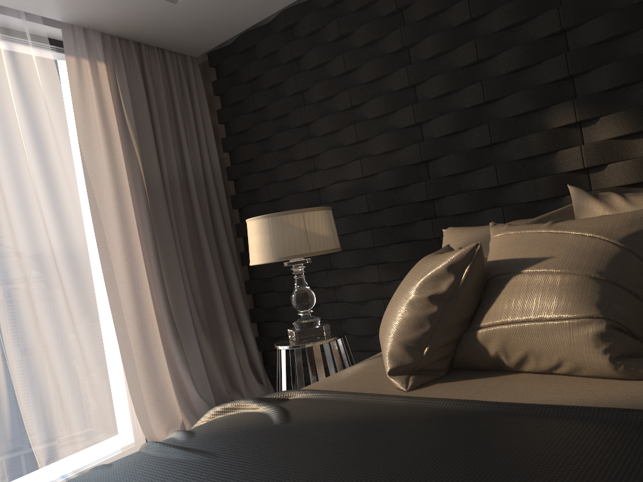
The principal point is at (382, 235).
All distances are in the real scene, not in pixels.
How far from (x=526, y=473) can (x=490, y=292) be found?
74 cm

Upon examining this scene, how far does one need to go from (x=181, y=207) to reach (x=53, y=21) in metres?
1.24

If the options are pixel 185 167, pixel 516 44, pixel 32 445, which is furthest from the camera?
pixel 185 167

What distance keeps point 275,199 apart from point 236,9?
1.17 meters

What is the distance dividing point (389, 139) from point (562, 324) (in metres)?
1.78

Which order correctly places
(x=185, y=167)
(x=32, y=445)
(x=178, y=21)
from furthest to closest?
(x=185, y=167), (x=178, y=21), (x=32, y=445)

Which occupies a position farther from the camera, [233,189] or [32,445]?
[233,189]

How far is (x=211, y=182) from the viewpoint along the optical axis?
149 inches

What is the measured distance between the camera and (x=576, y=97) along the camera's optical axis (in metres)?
2.38

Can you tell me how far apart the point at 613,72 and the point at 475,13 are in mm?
715

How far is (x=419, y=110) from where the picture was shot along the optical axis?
2818 mm

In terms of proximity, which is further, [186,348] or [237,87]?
[237,87]

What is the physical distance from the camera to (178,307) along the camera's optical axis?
338cm

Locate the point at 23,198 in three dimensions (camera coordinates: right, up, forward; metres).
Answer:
(-1.80, 0.18, 2.77)

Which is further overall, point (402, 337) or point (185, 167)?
point (185, 167)

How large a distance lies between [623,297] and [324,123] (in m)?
2.22

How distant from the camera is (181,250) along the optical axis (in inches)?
136

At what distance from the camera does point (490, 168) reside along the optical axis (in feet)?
8.57

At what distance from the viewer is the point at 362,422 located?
127 centimetres

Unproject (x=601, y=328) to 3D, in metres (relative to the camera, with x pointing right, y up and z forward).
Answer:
(0.52, -0.22, 1.32)

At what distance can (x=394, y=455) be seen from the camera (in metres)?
1.06

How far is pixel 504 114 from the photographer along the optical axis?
2567mm

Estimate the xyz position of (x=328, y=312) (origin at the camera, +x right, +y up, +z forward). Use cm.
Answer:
(-33, -47, 337)
